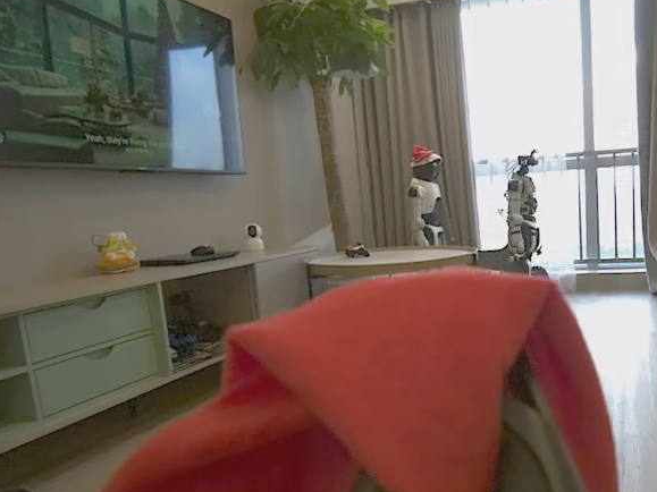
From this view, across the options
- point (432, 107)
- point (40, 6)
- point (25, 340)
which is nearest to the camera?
point (25, 340)

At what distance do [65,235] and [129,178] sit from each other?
35.2 centimetres

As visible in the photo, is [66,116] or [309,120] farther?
[309,120]

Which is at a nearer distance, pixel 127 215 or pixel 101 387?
pixel 101 387

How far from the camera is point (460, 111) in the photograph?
12.396 feet

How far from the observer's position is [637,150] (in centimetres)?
338.3

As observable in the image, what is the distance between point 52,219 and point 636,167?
10.582 feet

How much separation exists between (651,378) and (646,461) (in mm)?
663

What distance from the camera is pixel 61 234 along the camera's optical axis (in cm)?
219.4

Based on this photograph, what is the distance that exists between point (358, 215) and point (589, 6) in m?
2.15

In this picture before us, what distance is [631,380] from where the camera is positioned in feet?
6.05

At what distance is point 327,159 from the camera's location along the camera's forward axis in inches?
125.94

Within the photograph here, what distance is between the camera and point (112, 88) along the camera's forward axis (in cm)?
233.5

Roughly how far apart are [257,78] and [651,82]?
7.803ft

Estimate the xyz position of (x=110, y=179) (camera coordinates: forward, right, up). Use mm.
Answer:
(2368, -797, 253)

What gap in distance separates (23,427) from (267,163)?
1.74 meters

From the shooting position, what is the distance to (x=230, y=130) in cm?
284.6

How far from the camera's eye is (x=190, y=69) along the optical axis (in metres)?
2.65

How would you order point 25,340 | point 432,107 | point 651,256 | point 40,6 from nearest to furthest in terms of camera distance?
point 25,340 → point 40,6 → point 651,256 → point 432,107

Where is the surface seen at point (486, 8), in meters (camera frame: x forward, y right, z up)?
(3.797, 1.096, 1.687)

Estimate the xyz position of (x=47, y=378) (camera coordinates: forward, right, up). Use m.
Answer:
(1.756, -0.745, -0.360)

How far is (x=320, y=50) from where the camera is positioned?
10.251ft
